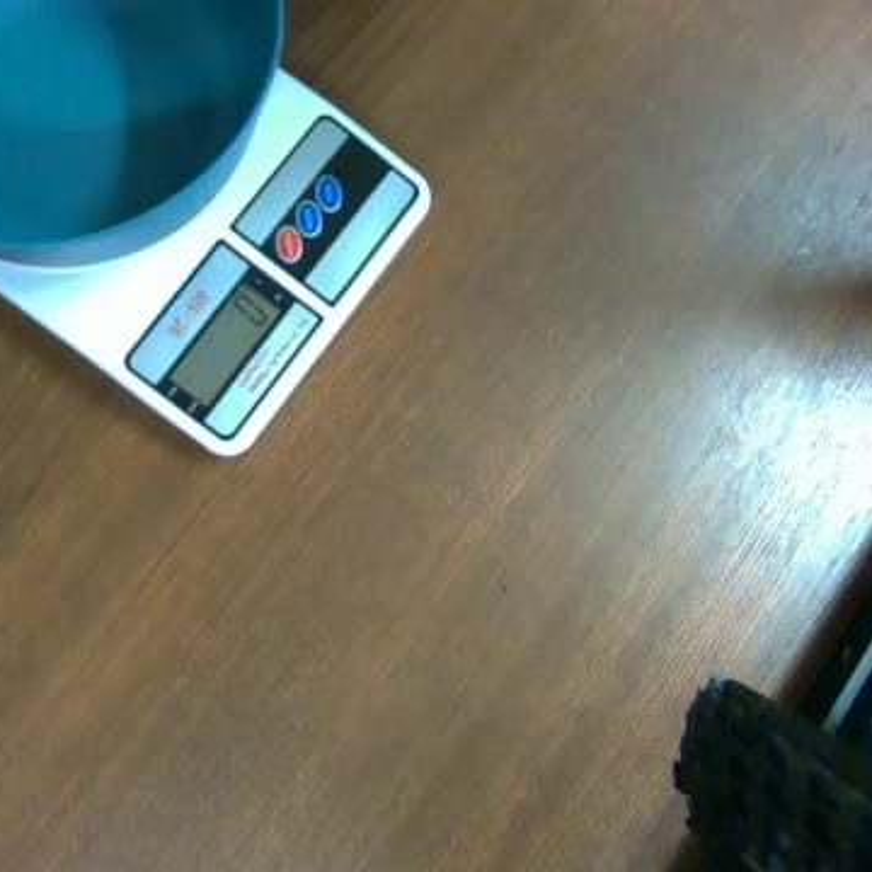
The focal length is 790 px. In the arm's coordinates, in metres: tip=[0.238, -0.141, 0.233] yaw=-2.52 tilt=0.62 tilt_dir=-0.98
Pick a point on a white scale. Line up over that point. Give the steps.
White scale: at (204, 318)
Spot straight below the gripper: (318, 609)
Gap right in the image ≈ -0.049 m
Gap up in the image ≈ 0.121 m
Image right, in the arm's axes = (cos(yaw), sin(yaw)) = (cos(-2.52), sin(-2.52)) = (-0.813, -0.582)
Image up, in the arm's axes = (-sin(yaw), cos(yaw)) = (0.582, -0.813)
Move = gap right · image right + gap up · image up = -0.049 · (-0.813, -0.582) + 0.121 · (0.582, -0.813) = (0.110, -0.070) m
Goal = tip + move = (0.238, -0.141) + (0.110, -0.070) = (0.348, -0.211) m
Length of the move = √(0.110² + (-0.070)²) = 0.130 m
Already lined up (within 0.02 m)? 0.130 ≥ 0.02, so no
